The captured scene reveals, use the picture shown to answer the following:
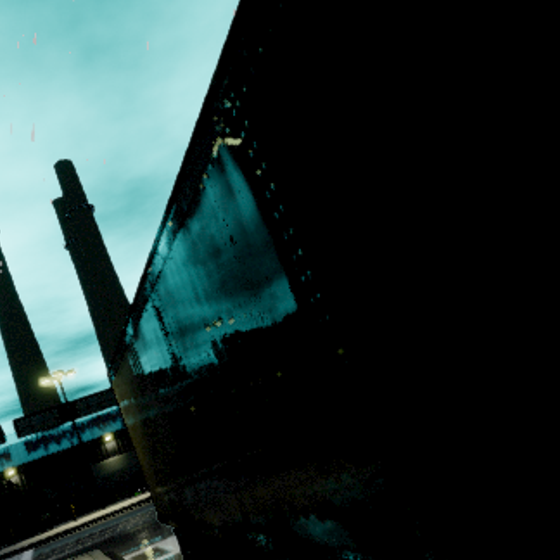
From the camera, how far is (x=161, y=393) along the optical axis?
20.6 feet

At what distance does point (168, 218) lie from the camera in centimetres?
456

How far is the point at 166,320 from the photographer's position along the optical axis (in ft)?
17.3

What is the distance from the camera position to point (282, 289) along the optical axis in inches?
123

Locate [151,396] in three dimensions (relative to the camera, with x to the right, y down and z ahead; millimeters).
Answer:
(-1665, 1480, 6837)

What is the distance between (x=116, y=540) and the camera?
1814 centimetres

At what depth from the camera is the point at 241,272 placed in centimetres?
352

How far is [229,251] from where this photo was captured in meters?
3.60

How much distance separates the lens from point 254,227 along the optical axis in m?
3.22

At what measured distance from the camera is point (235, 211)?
11.1 ft
